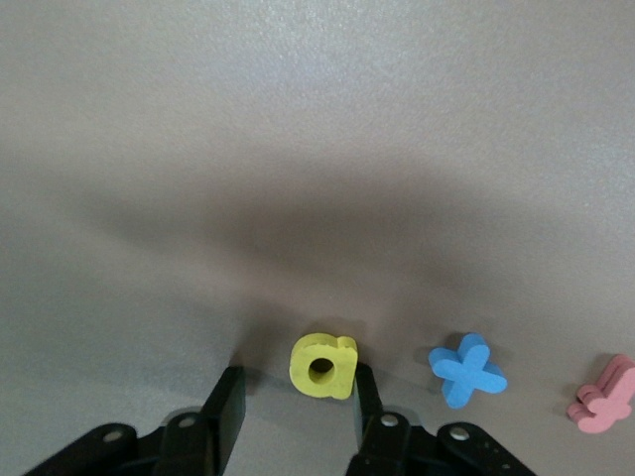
true distance the spot at pixel (x=540, y=378) to the spot at pixel (x=395, y=59): 13.4 cm
sensor-to-spot at pixel (x=478, y=161) distance: 12.7 cm
the spot at pixel (x=540, y=378) z distance from camera: 15.4 cm
the spot at pixel (x=531, y=273) or the spot at pixel (x=395, y=59) nearer camera: the spot at pixel (x=395, y=59)
camera range to the spot at pixel (x=479, y=29): 11.5 cm
